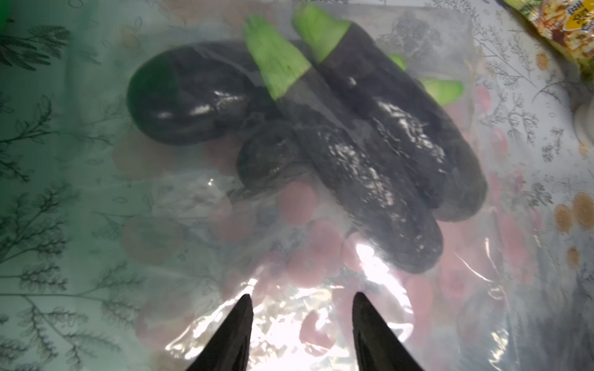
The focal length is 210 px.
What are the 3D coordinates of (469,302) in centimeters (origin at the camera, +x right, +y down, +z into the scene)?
(14.1, 9.3, 17.4)

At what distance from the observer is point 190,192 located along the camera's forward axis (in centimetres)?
12.4

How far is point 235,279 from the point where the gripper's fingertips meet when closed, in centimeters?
5.0

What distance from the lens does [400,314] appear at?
0.15 metres

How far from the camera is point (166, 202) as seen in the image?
0.12 metres

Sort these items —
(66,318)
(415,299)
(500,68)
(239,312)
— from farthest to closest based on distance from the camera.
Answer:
(500,68) > (415,299) > (66,318) > (239,312)

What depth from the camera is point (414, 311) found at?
159 mm

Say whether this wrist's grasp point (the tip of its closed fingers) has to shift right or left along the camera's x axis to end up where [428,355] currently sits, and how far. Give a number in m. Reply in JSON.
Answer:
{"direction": "right", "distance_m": 0.097}

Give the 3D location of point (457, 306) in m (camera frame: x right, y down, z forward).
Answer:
(0.128, 0.094, 0.170)

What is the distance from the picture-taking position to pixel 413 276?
6.36 inches

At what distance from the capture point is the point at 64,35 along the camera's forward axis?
0.11 metres

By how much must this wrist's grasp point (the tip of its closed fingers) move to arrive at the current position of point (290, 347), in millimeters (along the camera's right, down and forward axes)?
(-6, 46, 37)

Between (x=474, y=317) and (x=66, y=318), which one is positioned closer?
(x=66, y=318)

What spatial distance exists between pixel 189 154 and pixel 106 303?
0.277 feet

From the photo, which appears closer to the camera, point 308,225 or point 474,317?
point 308,225

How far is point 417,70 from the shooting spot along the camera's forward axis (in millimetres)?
183

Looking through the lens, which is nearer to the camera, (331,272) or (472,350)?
(331,272)

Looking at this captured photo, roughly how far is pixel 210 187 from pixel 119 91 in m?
0.07

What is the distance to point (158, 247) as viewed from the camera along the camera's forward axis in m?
0.12

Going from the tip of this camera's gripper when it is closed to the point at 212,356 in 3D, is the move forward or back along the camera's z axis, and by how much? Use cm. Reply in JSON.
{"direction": "back", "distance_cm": 3.3}

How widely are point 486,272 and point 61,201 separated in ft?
0.99

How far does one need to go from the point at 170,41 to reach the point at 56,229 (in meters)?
0.12

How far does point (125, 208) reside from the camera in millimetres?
115

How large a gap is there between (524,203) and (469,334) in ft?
0.43

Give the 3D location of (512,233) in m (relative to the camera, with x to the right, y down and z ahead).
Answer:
(0.200, 0.044, 0.196)

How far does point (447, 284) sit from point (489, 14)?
258mm

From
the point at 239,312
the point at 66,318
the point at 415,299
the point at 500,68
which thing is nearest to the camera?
the point at 239,312
